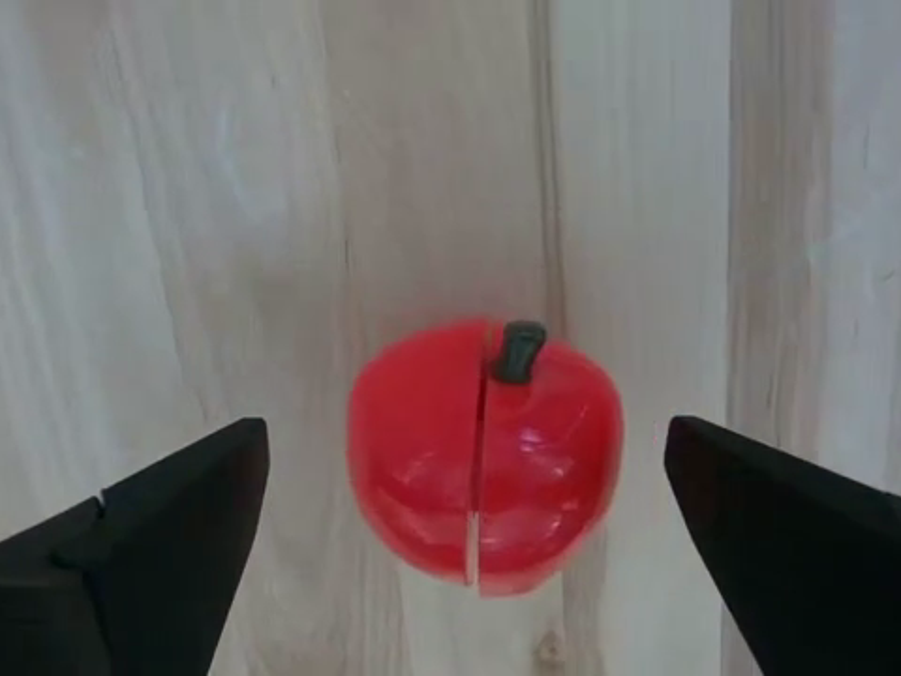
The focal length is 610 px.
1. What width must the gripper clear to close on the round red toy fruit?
4.7 cm
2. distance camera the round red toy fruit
10.3 cm
